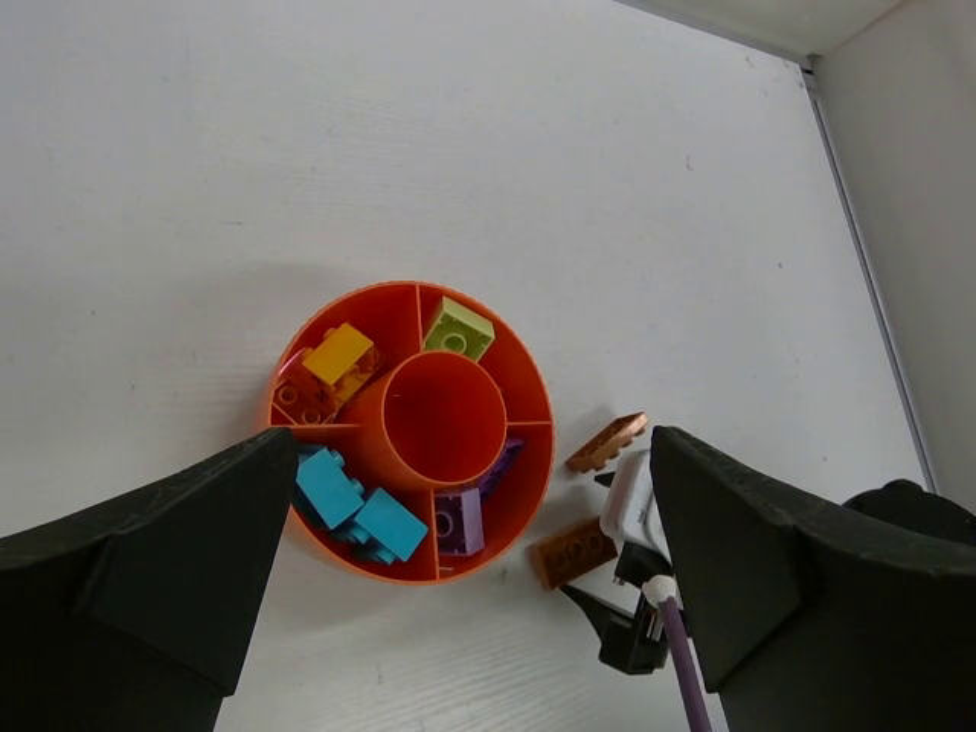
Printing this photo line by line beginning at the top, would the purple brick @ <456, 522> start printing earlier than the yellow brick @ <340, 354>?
no
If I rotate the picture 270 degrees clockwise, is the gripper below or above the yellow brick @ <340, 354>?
above
